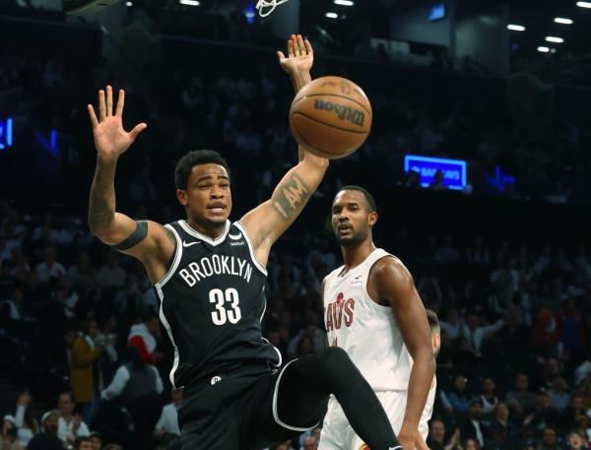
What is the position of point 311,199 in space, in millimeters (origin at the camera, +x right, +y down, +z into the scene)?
(270, -425, 18250)

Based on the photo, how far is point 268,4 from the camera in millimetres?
6957

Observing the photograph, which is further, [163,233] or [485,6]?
[485,6]

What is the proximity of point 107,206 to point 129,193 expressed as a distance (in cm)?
1225

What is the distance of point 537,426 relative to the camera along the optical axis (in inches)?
559

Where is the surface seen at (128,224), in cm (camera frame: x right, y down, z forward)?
(-76, 0, 504)

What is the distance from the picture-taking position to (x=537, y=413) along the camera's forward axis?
14453 mm

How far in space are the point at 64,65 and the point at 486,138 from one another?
9771mm

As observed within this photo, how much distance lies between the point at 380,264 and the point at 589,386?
32.5ft

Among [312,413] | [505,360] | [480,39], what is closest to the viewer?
[312,413]

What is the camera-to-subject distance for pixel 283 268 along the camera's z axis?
1555 centimetres

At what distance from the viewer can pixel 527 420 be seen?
1416 cm

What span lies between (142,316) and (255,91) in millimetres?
10257

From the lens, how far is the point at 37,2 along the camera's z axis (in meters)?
23.6

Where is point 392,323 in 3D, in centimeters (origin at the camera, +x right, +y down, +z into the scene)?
(54, 55, 612)

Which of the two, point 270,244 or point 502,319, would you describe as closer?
point 270,244

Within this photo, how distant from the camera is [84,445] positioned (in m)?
10.2

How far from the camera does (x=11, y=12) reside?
22.9m

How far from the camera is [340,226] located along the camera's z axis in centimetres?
636

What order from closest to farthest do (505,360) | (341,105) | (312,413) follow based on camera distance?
(312,413) < (341,105) < (505,360)

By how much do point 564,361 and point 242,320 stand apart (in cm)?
1219

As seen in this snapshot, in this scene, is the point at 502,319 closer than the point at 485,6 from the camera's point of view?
Yes

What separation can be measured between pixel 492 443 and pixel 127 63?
13026mm
